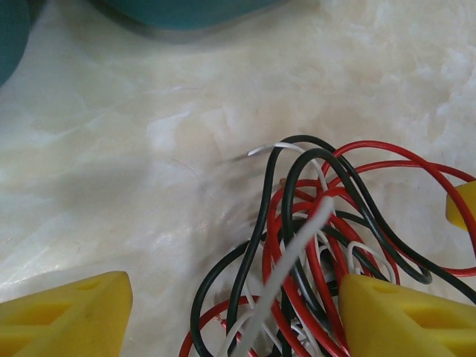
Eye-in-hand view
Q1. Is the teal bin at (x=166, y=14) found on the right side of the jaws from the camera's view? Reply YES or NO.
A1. NO

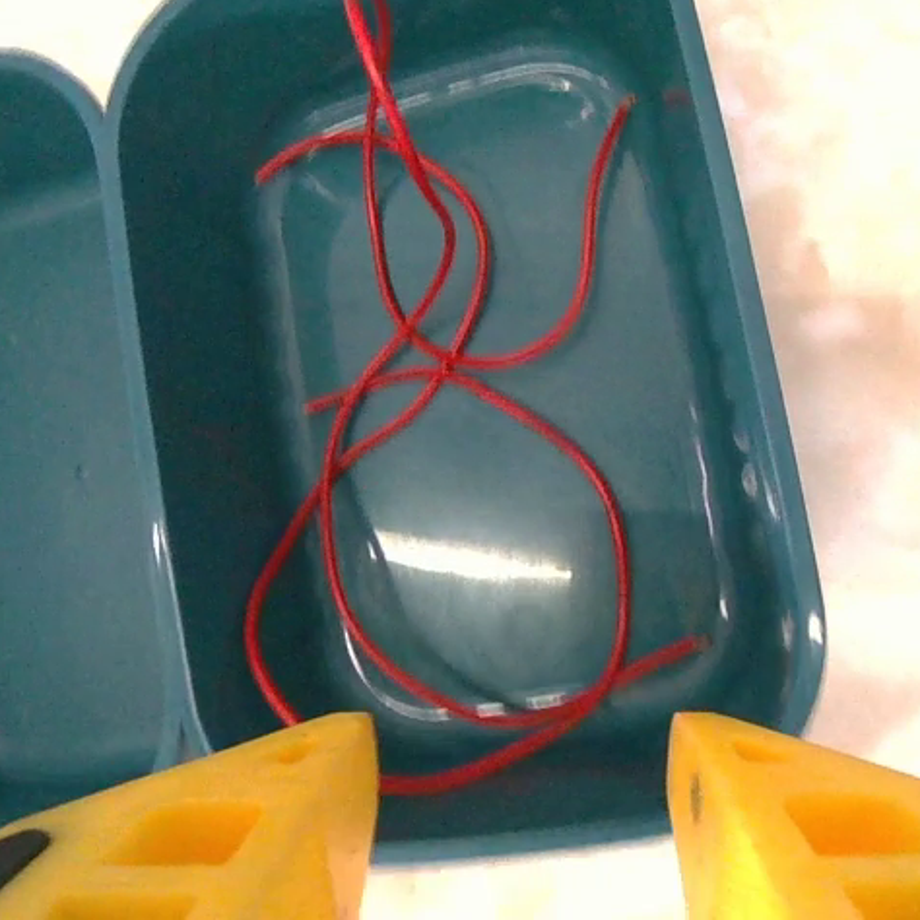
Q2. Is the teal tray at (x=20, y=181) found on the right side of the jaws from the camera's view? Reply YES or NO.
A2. NO

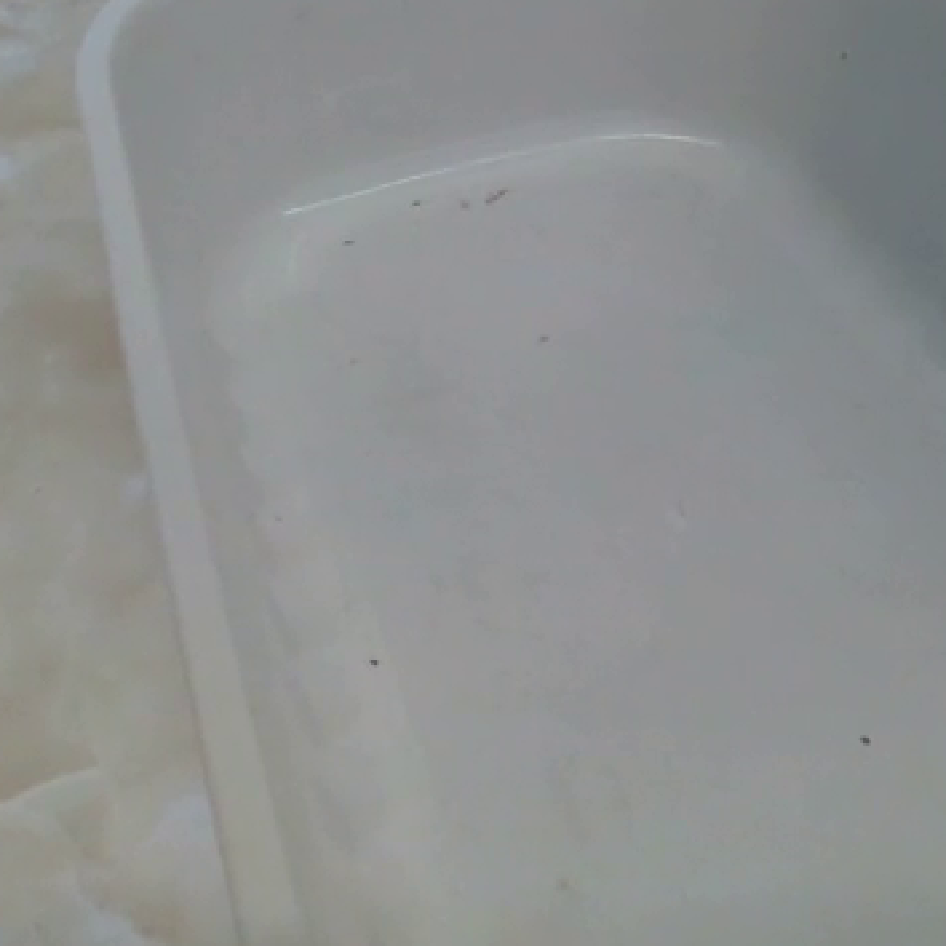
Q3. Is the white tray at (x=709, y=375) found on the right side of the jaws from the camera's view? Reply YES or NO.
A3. YES

